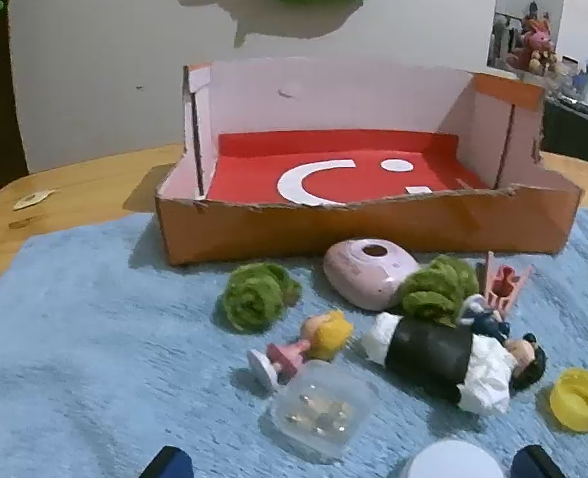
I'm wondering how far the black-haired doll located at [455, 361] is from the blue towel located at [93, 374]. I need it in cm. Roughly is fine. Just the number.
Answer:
17
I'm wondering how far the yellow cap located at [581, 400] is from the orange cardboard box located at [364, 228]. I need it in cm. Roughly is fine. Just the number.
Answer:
15
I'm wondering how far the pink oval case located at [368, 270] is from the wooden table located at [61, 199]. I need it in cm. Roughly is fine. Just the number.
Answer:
37
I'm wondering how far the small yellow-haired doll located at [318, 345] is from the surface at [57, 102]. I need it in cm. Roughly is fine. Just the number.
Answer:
155
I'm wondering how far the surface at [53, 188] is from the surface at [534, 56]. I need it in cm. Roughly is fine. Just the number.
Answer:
151
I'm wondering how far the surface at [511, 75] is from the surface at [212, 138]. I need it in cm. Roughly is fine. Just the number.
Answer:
138
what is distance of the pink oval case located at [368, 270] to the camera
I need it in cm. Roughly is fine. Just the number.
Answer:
19
